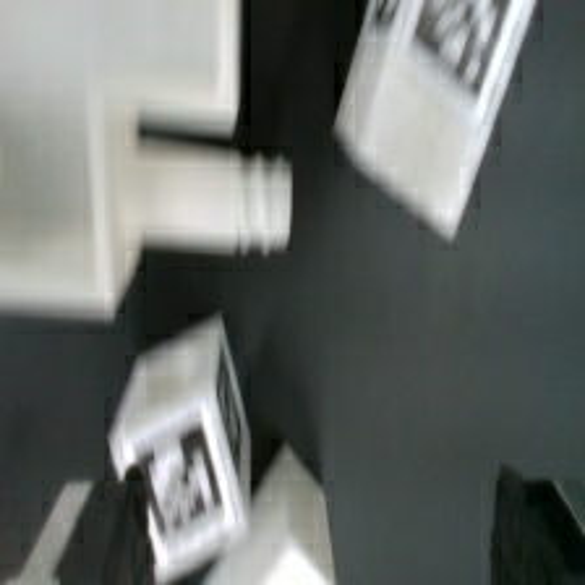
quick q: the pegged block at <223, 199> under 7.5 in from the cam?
yes
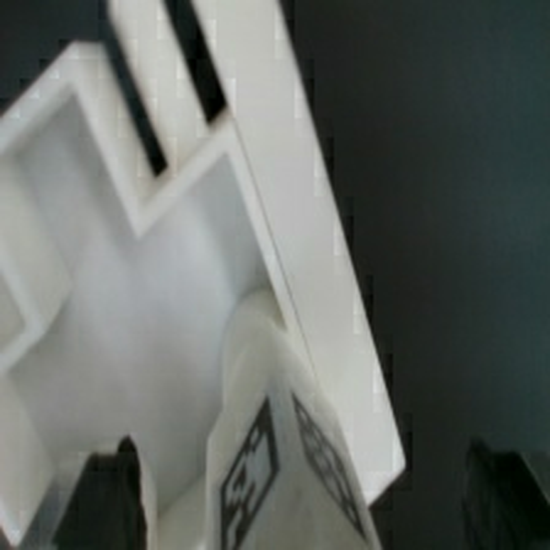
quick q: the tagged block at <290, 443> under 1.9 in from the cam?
no
